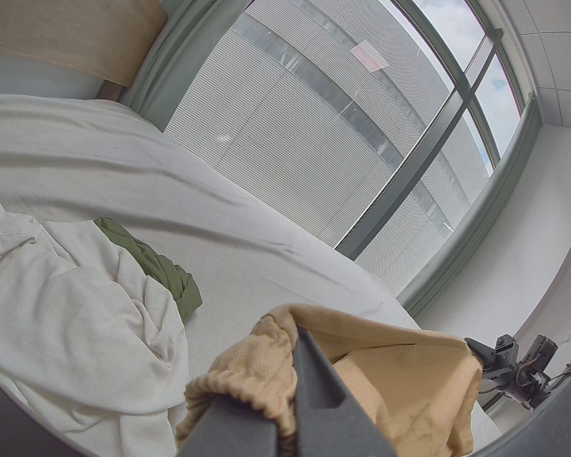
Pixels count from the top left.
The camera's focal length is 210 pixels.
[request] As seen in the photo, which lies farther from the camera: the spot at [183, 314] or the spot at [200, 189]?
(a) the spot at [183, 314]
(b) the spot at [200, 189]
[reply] (b)
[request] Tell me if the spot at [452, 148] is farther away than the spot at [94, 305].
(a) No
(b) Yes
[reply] (b)
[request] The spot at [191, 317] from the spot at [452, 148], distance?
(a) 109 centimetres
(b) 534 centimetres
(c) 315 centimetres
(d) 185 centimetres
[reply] (d)
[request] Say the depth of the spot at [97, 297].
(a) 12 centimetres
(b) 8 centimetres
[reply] (a)
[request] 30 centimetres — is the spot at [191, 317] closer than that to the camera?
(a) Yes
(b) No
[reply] (a)
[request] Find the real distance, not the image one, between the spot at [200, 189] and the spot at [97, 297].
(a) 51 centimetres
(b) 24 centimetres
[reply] (a)
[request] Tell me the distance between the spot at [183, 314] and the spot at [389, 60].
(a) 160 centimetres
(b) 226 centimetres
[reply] (a)
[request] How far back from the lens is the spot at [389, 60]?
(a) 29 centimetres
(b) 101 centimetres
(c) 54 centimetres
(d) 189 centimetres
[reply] (b)
